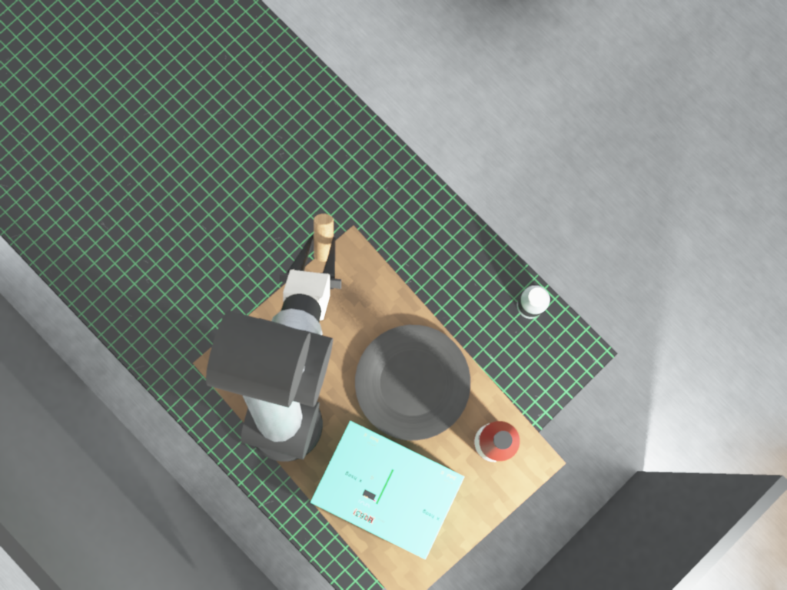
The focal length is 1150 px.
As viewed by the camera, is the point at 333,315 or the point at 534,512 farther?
the point at 534,512

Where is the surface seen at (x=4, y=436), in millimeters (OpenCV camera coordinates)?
(-629, 230, 1859)

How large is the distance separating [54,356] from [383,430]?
121.1 centimetres

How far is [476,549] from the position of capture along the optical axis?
9.479ft

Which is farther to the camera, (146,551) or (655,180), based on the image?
(655,180)

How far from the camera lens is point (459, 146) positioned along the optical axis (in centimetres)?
304.1

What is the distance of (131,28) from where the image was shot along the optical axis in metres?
2.136

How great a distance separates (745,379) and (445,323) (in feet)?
4.010

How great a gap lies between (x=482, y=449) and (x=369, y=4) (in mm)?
1605

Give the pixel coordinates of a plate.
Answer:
(413, 382)

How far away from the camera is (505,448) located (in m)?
1.835

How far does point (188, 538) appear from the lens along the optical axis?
2.438 meters

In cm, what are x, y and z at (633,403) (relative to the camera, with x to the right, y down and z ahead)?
(61.6, 27.9, 294.4)

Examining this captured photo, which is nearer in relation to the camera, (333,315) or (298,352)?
(298,352)

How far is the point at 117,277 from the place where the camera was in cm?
206.7

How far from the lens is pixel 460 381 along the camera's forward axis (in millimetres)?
2028

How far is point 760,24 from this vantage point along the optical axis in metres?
3.094

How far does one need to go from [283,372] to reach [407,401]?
0.661 meters
